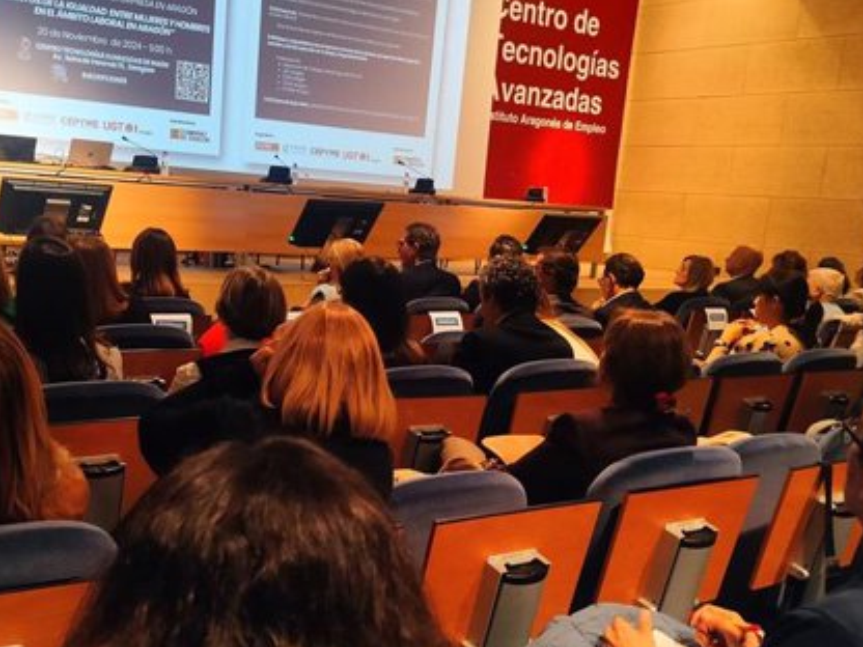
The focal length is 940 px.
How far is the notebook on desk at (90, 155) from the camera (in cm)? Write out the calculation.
Edge pixels: (67, 151), (112, 156)
Real span ≈ 32.3 cm
Apparent span = √((112 − 67)² + (156 − 151)²) = 45 px
Depth = focal length × real span ÷ apparent span = 940 × 32.3 ÷ 45 = 674.7 cm
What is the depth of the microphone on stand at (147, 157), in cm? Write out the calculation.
Edge pixels: (122, 138), (163, 171)
Real span ≈ 39.4 cm
Apparent span = √((163 − 122)² + (171 − 138)²) = 53 px
Depth = focal length × real span ÷ apparent span = 940 × 39.4 ÷ 53 = 698.8 cm
